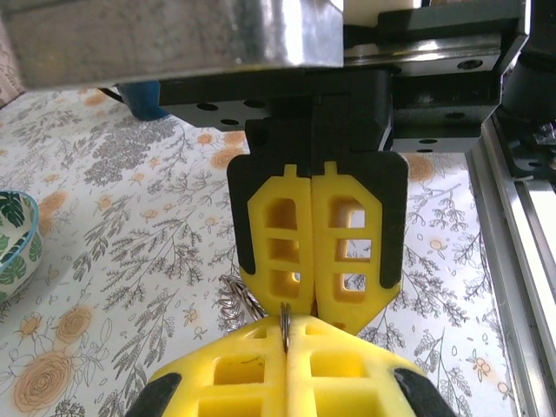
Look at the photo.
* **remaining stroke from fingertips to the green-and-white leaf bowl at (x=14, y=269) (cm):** 14
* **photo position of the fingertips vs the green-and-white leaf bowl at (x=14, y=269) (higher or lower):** lower
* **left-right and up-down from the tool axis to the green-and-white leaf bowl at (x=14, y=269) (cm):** left 21, down 8
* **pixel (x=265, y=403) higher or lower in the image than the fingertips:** lower
